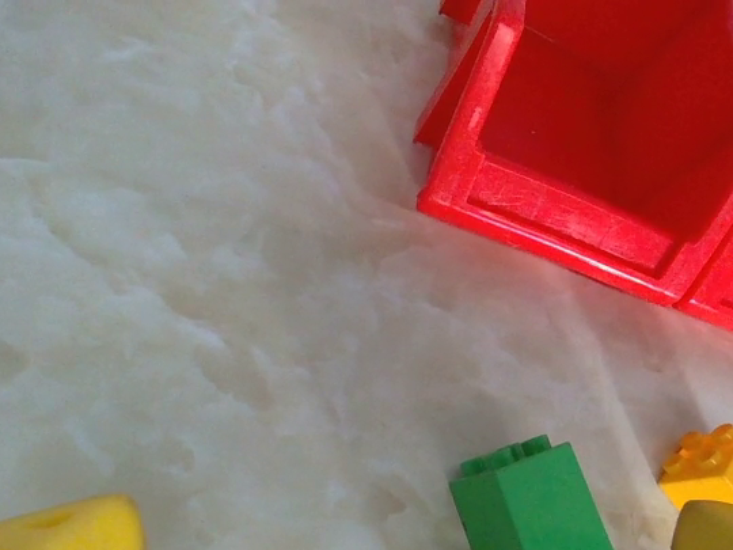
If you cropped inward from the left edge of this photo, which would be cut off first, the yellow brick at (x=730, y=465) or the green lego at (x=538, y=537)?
the green lego
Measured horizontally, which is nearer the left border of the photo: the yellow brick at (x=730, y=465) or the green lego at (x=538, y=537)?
the green lego
